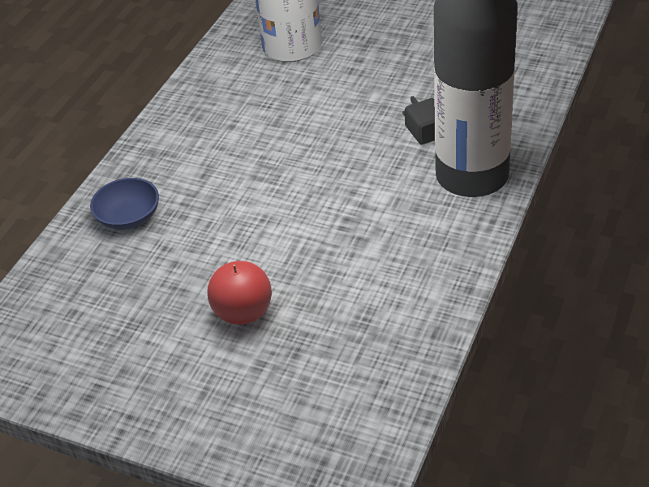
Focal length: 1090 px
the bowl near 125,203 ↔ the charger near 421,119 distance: 0.37 meters
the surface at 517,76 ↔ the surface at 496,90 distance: 0.28 meters
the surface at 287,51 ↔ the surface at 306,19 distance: 0.05 meters
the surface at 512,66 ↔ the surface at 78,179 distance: 1.39 meters
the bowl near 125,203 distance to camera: 1.32 meters
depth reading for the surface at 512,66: 1.18 meters
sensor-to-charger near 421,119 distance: 1.34 meters
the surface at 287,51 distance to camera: 1.49 meters
